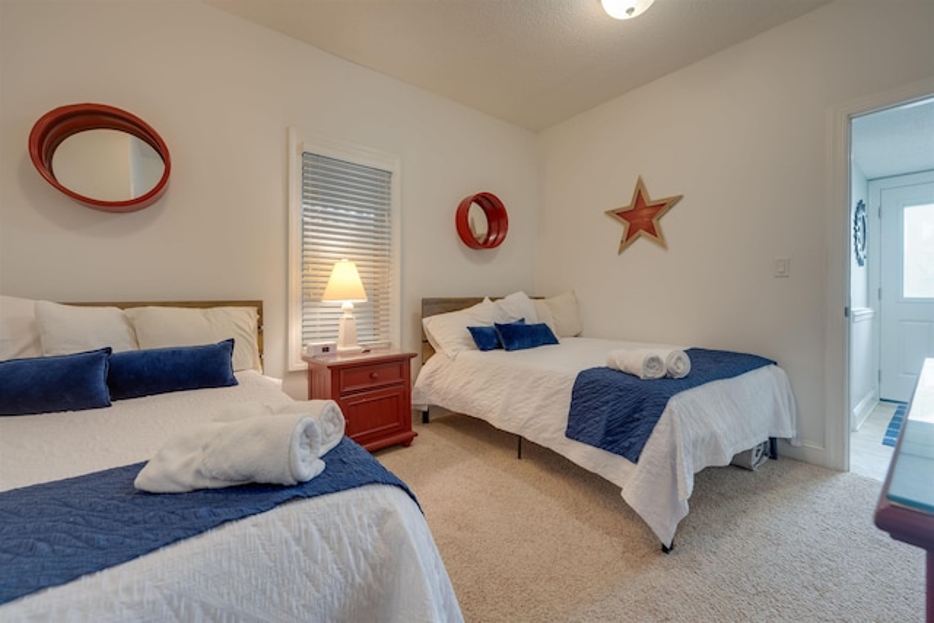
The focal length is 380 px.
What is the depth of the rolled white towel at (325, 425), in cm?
109.3
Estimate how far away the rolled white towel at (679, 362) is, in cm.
190.5
